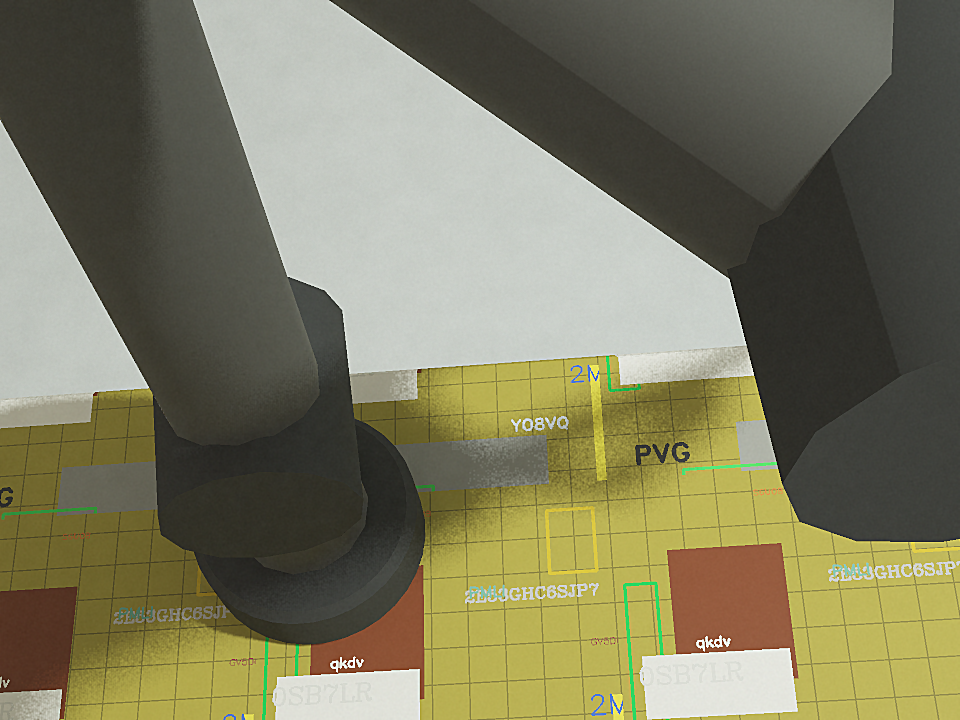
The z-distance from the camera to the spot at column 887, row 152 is 9 inches.
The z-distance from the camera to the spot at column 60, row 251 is 74 inches.
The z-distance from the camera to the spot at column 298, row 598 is 25 inches.
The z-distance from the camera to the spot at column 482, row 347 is 69 inches.
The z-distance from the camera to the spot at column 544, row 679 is 26 inches.
